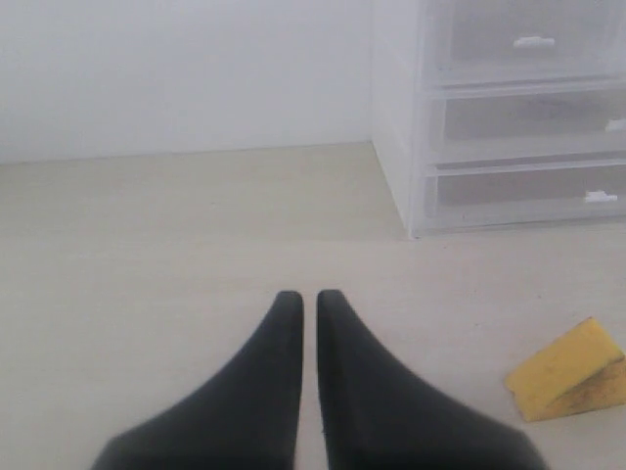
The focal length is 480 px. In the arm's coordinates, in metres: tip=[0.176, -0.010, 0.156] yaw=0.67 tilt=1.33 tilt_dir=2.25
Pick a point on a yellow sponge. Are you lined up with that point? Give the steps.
Yellow sponge: at (568, 379)
Spot straight below the gripper: below the picture
Offset right in the picture ~ 0.151 m
Offset up in the picture ~ 0.109 m
Picture right, in the arm's axes = (cos(yaw), sin(yaw)) = (cos(0.67), sin(0.67)) = (0.784, 0.621)
Picture up, in the arm's axes = (-sin(yaw), cos(yaw)) = (-0.621, 0.784)
Move = offset right * picture right + offset up * picture up = 0.151 * (0.784, 0.621) + 0.109 * (-0.621, 0.784) = (0.051, 0.179) m
Goal = tip + move = (0.176, -0.010) + (0.051, 0.179) = (0.227, 0.169) m
Distance to move = sqrt(0.051**2 + 0.179**2) = 0.186 m
Lined up (within 0.02 m)? 0.186 >= 0.02, so no
